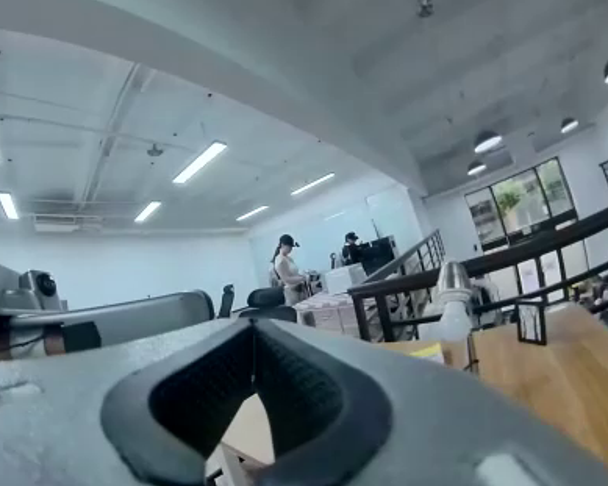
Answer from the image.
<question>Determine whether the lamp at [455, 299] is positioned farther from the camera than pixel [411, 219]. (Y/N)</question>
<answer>N</answer>
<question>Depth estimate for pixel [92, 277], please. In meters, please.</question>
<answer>About 4.033 m</answer>
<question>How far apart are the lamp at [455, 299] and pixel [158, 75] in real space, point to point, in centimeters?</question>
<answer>About 312.0 cm</answer>
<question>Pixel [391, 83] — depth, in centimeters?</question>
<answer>About 335.9 cm</answer>
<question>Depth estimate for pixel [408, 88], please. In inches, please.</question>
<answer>About 140.1 in</answer>
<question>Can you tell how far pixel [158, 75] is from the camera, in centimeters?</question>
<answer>About 191.4 cm</answer>
